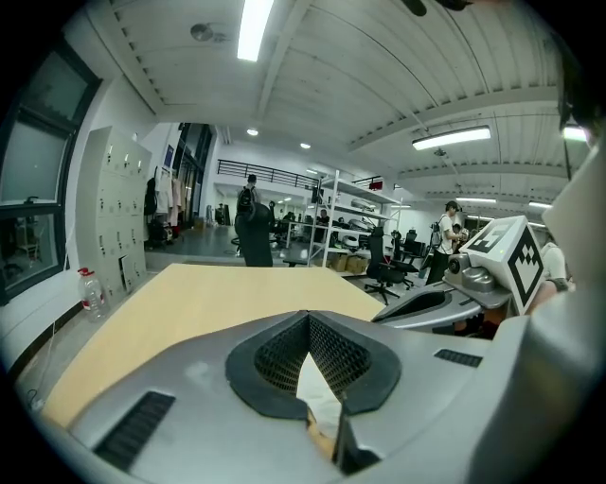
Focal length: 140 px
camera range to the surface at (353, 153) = 2.83 meters
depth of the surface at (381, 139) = 1.98 meters
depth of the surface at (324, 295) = 0.61 meters
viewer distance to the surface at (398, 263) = 2.62 meters
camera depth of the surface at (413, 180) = 3.47 meters
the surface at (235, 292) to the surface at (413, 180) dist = 4.96 meters
